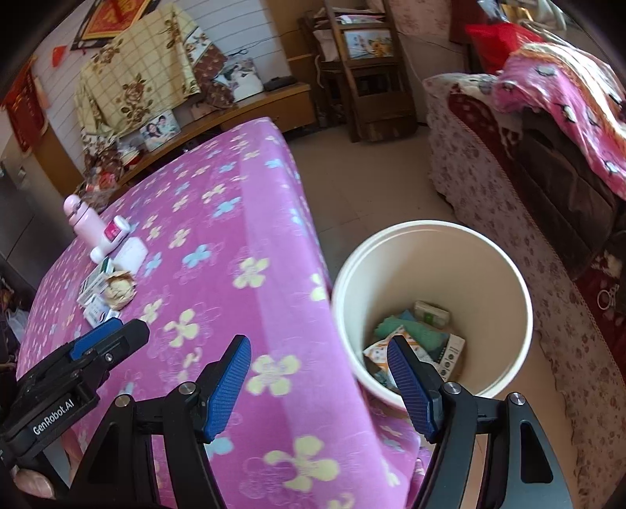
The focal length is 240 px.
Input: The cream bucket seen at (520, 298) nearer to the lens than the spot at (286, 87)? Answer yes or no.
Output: Yes.
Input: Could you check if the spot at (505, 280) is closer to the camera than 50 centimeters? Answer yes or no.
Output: Yes.
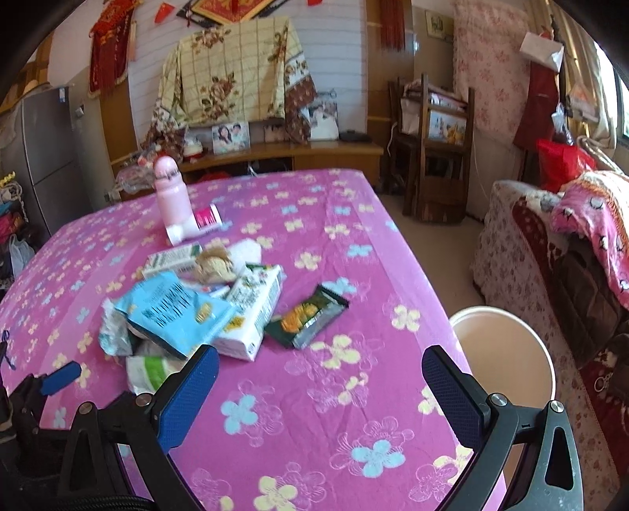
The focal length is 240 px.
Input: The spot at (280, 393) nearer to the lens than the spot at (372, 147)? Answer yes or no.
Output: Yes.
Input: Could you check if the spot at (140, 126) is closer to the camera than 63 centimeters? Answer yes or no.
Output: No.
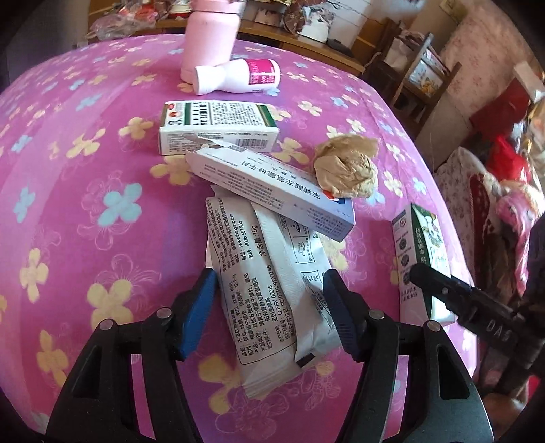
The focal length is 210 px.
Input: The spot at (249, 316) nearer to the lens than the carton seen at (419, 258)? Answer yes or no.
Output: Yes.
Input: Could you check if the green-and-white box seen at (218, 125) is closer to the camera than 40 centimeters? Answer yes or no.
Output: Yes.
